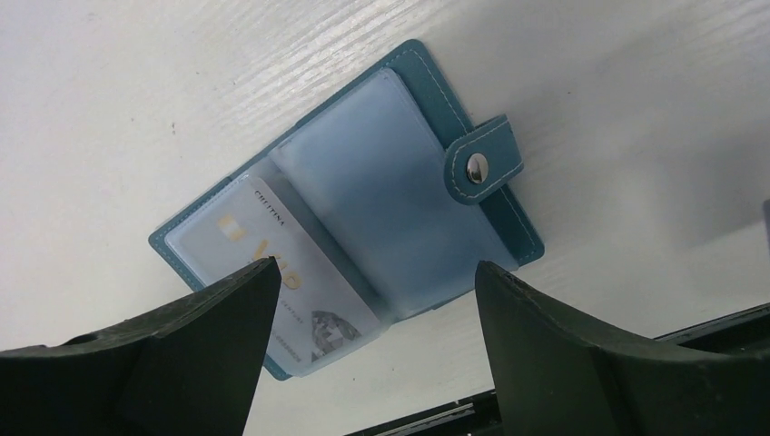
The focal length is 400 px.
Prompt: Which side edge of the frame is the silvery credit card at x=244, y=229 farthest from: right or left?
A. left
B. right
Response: B. right

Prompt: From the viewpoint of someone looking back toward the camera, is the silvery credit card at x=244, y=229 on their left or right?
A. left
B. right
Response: B. right

